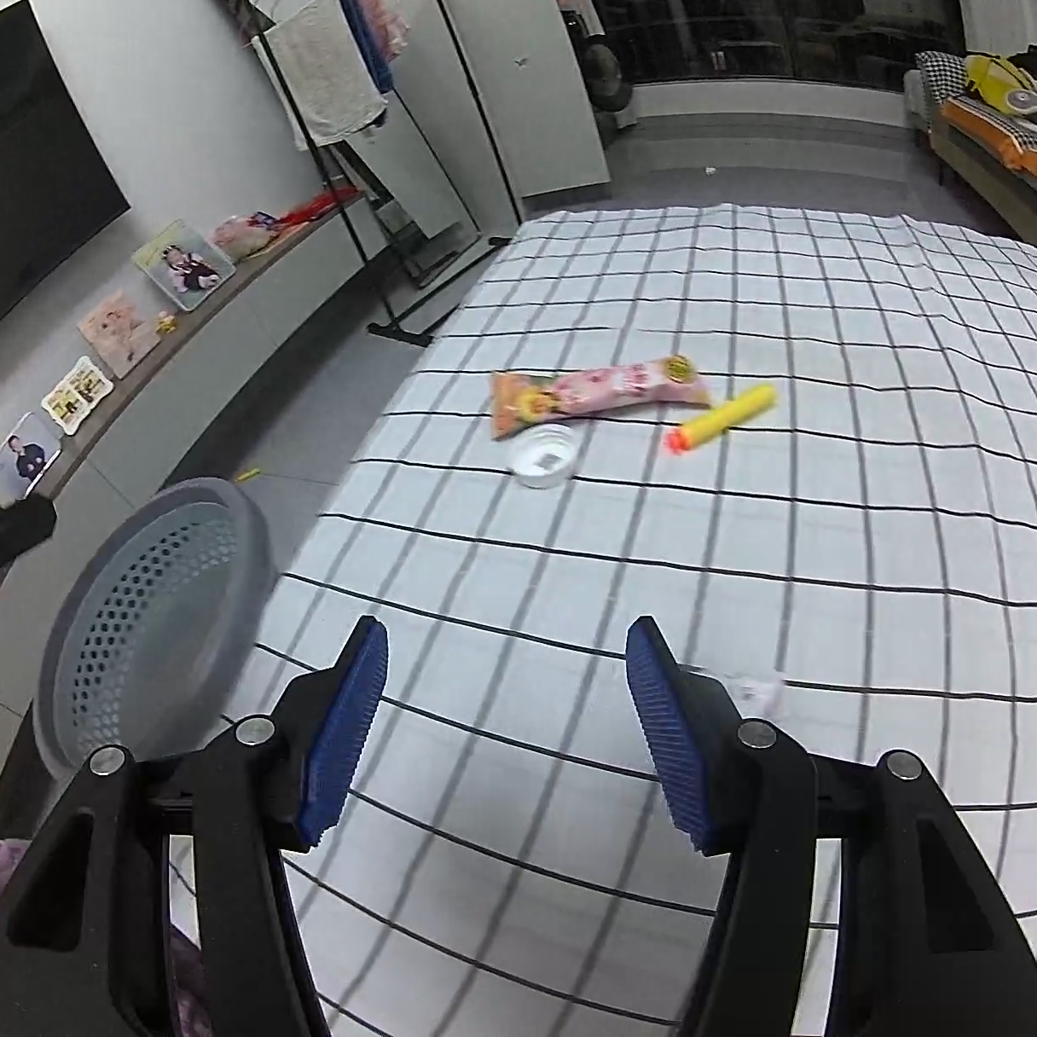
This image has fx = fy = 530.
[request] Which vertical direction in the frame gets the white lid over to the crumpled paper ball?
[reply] down
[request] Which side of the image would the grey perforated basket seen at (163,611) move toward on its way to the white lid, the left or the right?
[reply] right
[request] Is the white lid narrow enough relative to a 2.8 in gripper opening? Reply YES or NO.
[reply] YES
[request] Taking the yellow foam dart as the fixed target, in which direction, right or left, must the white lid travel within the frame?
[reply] right
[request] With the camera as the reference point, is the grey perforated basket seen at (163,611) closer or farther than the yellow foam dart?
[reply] farther
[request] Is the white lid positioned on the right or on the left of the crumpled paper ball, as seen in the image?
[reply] left
